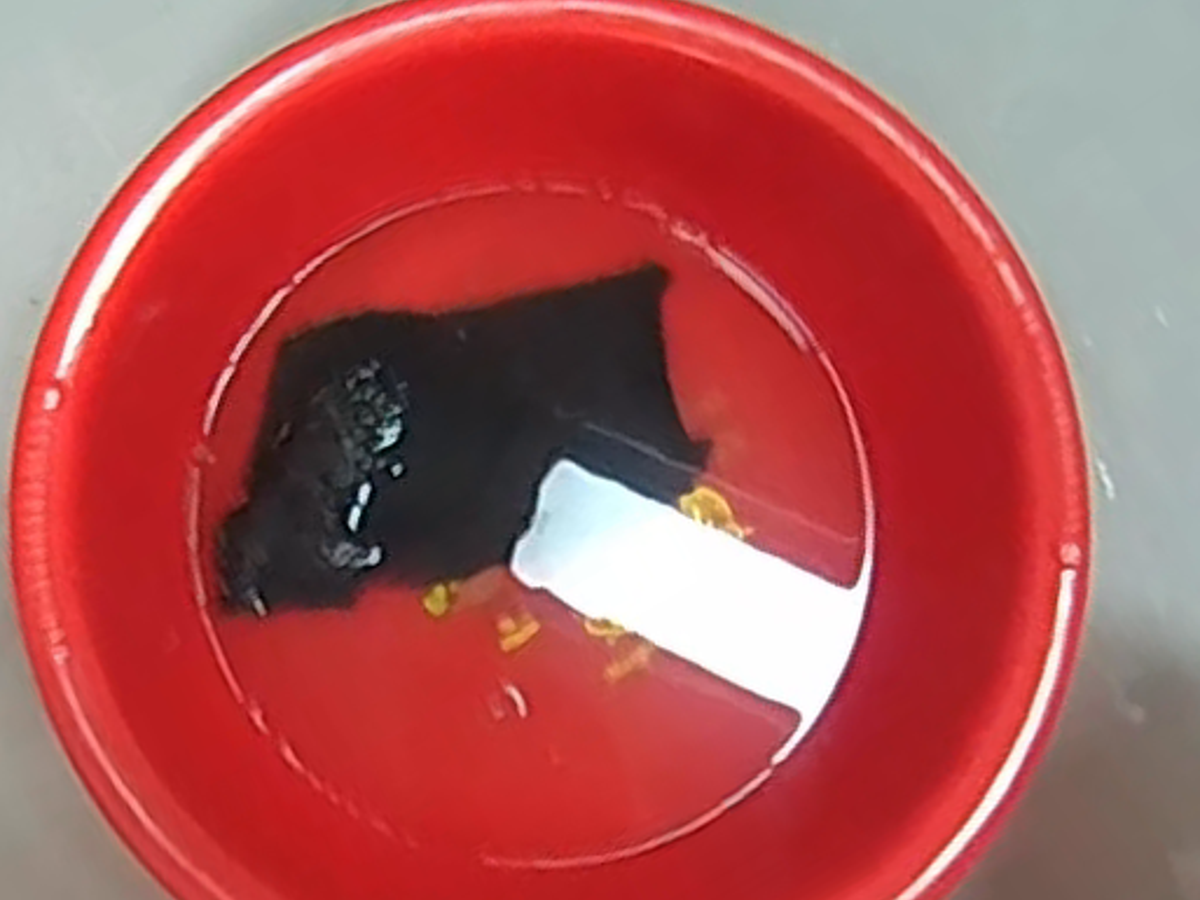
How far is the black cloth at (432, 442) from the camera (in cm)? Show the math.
Edge pixels: (213, 544), (709, 442)
Physical size ≈ 22.2 cm
Size in pixels = sqrt((709 - 213)^2 + (544 - 442)^2) = 506 px
Focal length ≈ 1430 px
Depth = focal length * physical size / size in pixels = 1430 * 22.2 / 506 = 62.7 cm
